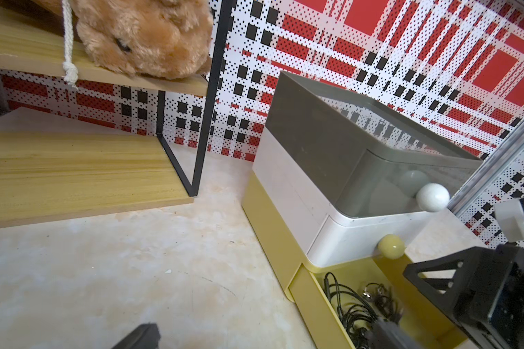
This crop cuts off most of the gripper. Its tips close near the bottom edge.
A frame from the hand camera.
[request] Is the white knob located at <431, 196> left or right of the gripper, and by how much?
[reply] 170 mm right
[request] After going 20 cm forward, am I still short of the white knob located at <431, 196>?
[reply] No
